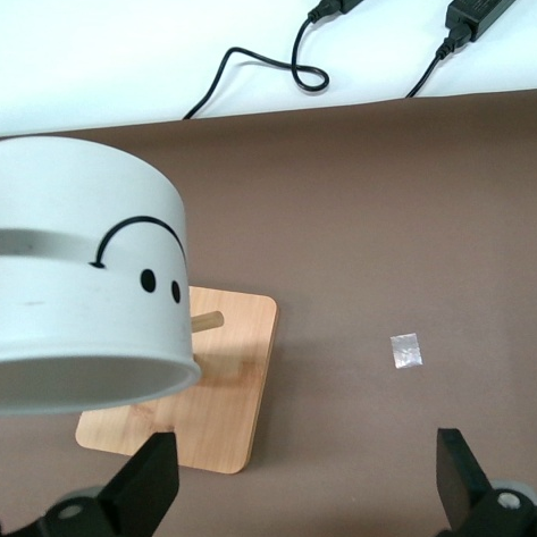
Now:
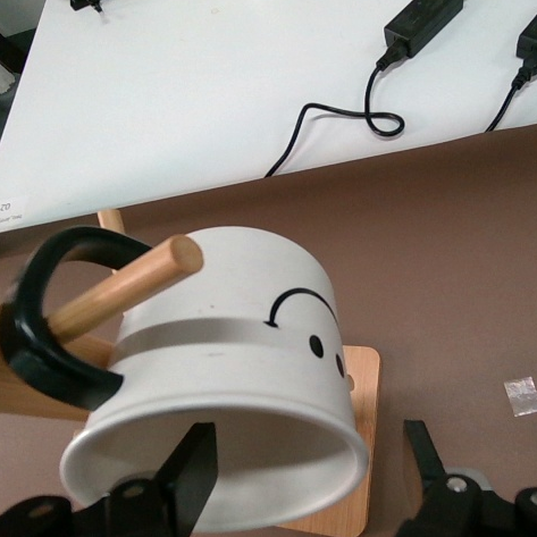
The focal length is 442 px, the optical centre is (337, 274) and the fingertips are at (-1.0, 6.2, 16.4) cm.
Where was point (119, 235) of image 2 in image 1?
out of view
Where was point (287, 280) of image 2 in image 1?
[128, 207]
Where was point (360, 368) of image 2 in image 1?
[257, 316]
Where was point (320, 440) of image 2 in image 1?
[150, 376]
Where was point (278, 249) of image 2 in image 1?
[119, 169]
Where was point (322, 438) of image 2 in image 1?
[152, 374]
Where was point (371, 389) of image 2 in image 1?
[265, 337]
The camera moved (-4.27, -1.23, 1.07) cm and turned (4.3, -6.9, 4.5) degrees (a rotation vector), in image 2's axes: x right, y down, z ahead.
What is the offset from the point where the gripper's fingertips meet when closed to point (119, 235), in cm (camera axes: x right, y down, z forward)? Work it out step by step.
Same point in image 1: out of view, so can't triangulate
Depth ~ 14.7 cm
Right of the camera = (x - centre x) * depth / focal length = (119 - 337) * 14.7 / 442 = -7.3 cm
Down from the camera = (y - centre y) * depth / focal length = (235 - 274) * 14.7 / 442 = -1.3 cm
From the fingertips = (right, down, depth) - fingertips = (-7.3, -1.3, 14.7) - (-1.0, 6.2, 16.4) = (-6.3, -7.5, -1.7) cm
Is that point where the fingertips would close? no
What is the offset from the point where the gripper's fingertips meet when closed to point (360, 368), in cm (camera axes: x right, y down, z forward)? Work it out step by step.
Same point in image 1: (257, 316)
Lens distortion: small
Without the rotation = (257, 316) rotated by (-4.3, 6.9, -4.5) degrees = (315, 353)
Disparity in x = 315 - 360 = -45 px
Pixels from centre = 315 - 337 = -22 px
Depth = (focal length * move right - pixels from centre * move ahead) / disparity = (442 * (-4.27) - (-22) * 1.07) / (-45) = (-1887.34 - (-23.54)) / (-45) = -1863.8 / (-45) = 41.4 cm
Right of the camera = (x - centre x) * depth / focal length = (360 - 337) * 41.4 / 442 = 2.2 cm
Down from the camera = (y - centre y) * depth / focal length = (368 - 274) * 41.4 / 442 = 8.8 cm
From the fingertips = (right, down, depth) - fingertips = (2.2, 8.8, 41.4) - (-1.0, 6.2, 16.4) = (3.2, 2.6, 25.0) cm
Is that point where the fingertips would close? no
